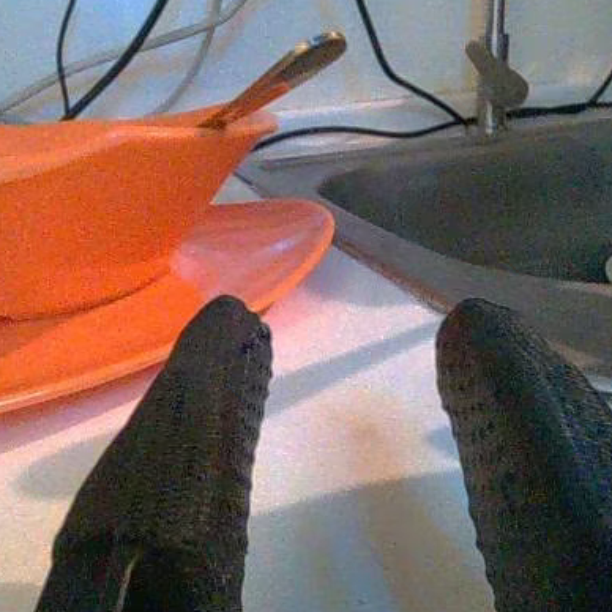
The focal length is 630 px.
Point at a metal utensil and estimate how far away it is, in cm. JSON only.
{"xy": [324, 48], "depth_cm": 17.1}
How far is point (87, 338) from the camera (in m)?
0.202
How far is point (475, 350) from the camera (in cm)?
8.5
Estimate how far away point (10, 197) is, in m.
0.163
